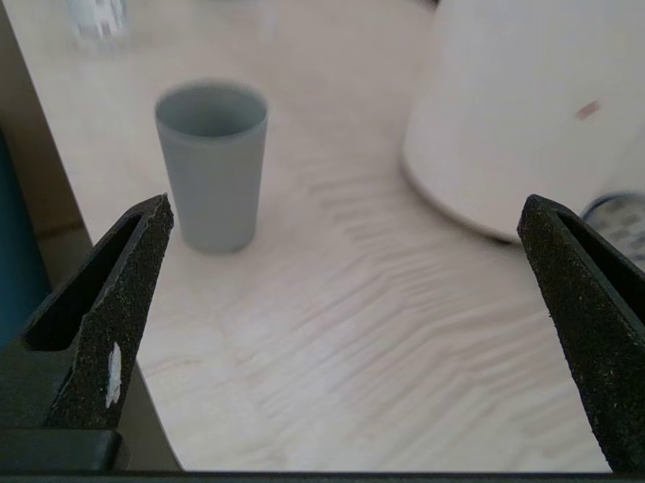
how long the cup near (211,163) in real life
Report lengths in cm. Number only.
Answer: 12.6
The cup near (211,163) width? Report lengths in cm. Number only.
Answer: 6.5
